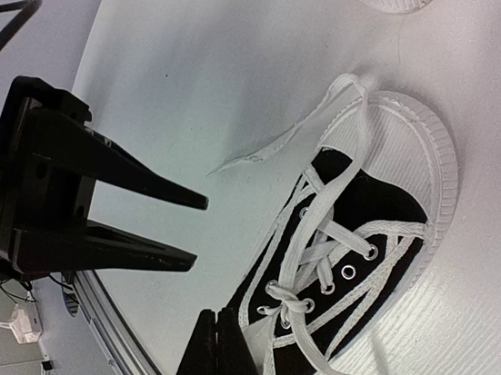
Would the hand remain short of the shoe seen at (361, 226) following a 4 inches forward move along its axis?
No.

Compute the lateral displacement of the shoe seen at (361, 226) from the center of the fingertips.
From here, 2.9 inches right.

